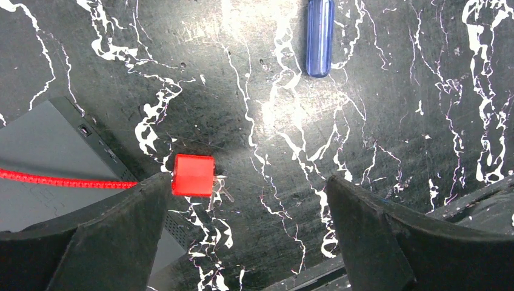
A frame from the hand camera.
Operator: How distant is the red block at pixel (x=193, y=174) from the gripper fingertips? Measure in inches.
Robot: 3.0 in
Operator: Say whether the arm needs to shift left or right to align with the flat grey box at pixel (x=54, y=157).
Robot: left
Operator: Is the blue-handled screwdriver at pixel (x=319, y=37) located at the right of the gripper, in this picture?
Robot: yes
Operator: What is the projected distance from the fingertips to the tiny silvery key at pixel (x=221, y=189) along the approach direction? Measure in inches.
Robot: 1.8 in
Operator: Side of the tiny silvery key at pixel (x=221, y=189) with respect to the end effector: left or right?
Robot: left
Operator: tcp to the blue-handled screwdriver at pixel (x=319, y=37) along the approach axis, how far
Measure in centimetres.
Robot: 12.1 cm
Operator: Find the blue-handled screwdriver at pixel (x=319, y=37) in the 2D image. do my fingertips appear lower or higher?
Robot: lower
